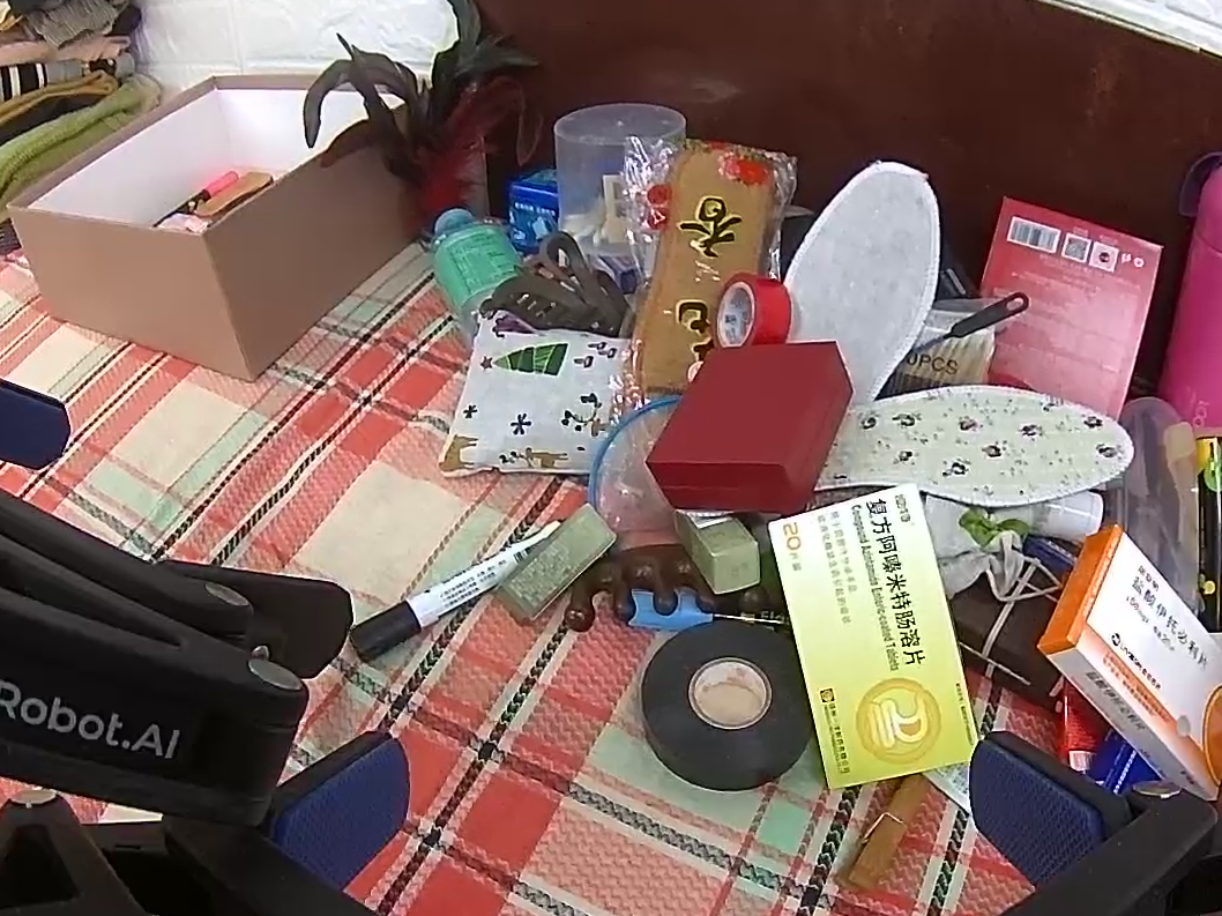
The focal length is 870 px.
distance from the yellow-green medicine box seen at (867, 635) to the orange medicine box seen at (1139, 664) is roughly 115mm
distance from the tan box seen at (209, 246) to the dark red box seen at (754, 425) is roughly 355mm
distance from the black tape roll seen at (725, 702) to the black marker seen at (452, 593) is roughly 142mm
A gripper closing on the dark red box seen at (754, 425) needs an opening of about 76mm.
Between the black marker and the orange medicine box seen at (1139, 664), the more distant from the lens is the black marker.
